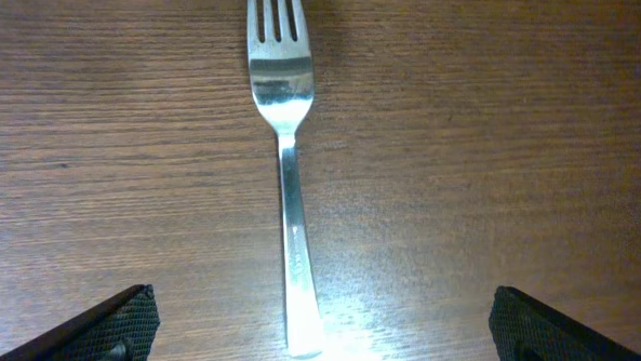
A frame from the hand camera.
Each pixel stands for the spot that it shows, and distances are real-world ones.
I want to know how far the point at (261, 187) is from the point at (257, 63). Tell me briefly. 5.7 cm
Please estimate how far the point at (168, 306) lies from the point at (639, 161). Answer in a sentence. They're about 26.9 cm apart.
Give the depth of the point at (261, 187) relative to the camera. Tell me briefly. Looks like 16.7 cm.
I'd like the distance from the camera to the point at (254, 118). Answer in a sentence. The point at (254, 118) sits about 16.0 cm away.
What's the z-distance of the point at (543, 38) from the camera? Tell me briefly. 17.5 cm or so.
What's the camera's distance to the point at (168, 306)? Tell me briefly. 17.1 cm.
Based on this photo, what's the distance between the point at (543, 38) and the point at (252, 110)? Tell me briefly. Approximately 15.0 cm.
From the camera's point of view, is the point at (252, 110) more than 30 cm away? (Y/N) N
